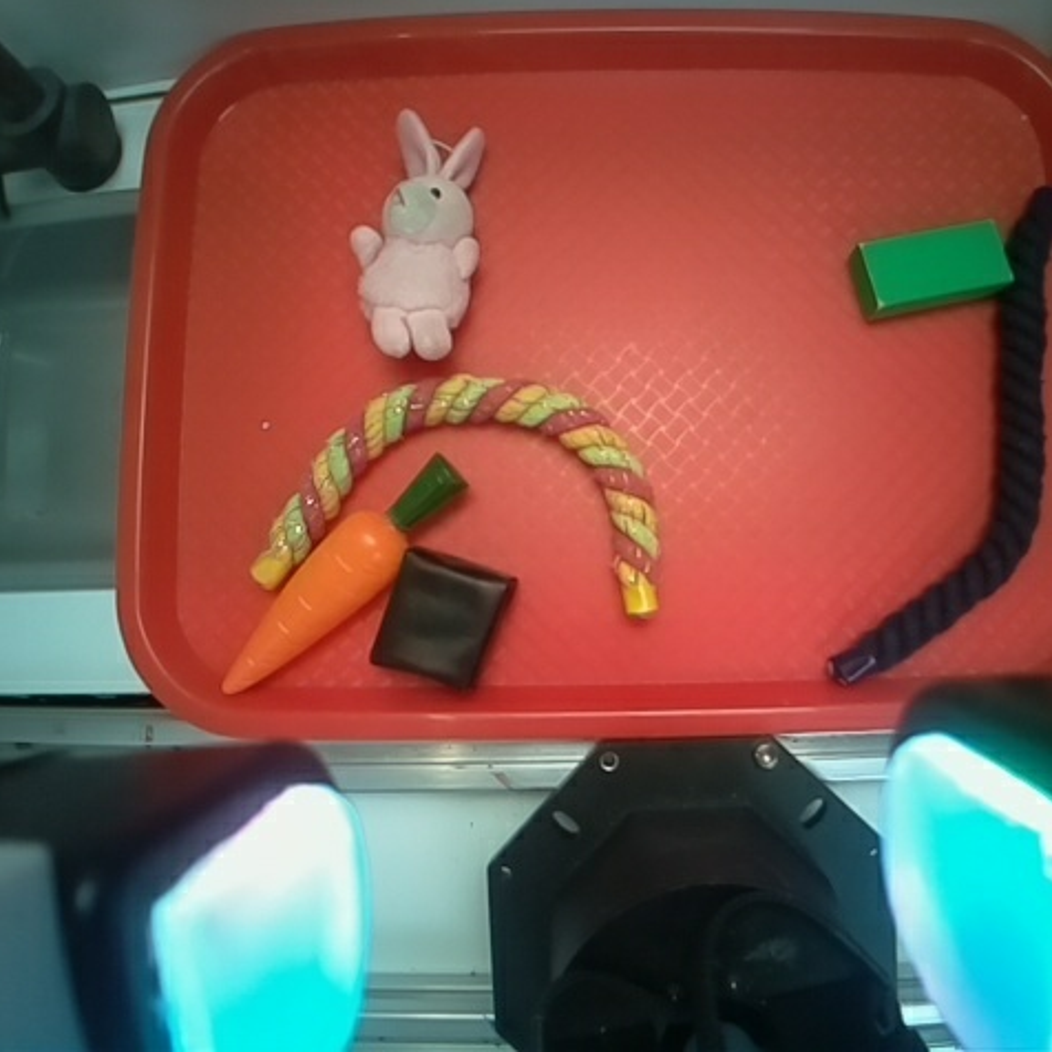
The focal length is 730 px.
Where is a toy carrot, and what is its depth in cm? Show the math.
Position in the image: (330, 584)
Edge pixels: (226, 692), (452, 467)
Span in the image = sqrt((452 - 226)^2 + (692 - 467)^2) = 319 px
Physical span ≈ 12.7 cm
Distance from the camera = focal length * physical span / span in the image = 730 * 12.7 / 319 = 29.1 cm
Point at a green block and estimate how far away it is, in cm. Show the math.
Position in the image: (931, 270)
Edge pixels: (857, 283), (1004, 255)
Span in the image = sqrt((1004 - 857)^2 + (283 - 255)^2) = 150 px
Physical span ≈ 6.4 cm
Distance from the camera = focal length * physical span / span in the image = 730 * 6.4 / 150 = 31.1 cm
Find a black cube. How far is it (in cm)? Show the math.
Position in the image: (443, 617)
Edge pixels: (423, 678), (464, 561)
Span in the image = sqrt((464 - 423)^2 + (678 - 561)^2) = 124 px
Physical span ≈ 4.7 cm
Distance from the camera = focal length * physical span / span in the image = 730 * 4.7 / 124 = 27.7 cm
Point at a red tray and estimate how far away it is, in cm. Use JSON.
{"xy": [622, 58], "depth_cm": 31.6}
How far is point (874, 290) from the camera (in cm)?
29.6
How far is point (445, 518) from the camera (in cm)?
29.8
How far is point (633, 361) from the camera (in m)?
0.305
